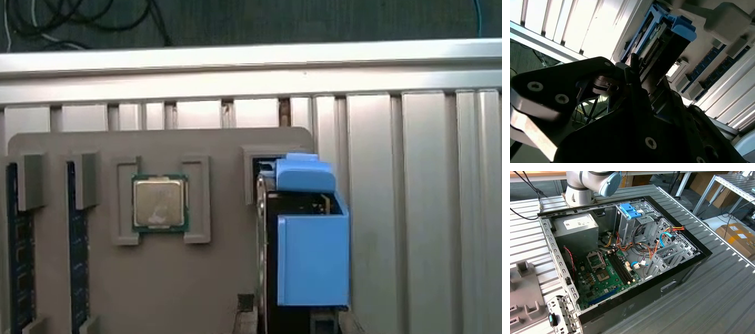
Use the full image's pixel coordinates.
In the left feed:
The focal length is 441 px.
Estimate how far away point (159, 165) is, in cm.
29.3
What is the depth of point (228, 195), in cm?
29.8
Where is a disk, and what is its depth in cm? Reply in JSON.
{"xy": [312, 253], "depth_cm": 11.7}
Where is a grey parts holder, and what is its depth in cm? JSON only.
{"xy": [216, 248], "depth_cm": 29.8}
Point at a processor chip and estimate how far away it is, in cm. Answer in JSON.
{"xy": [159, 201], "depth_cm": 28.6}
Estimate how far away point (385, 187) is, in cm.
31.3
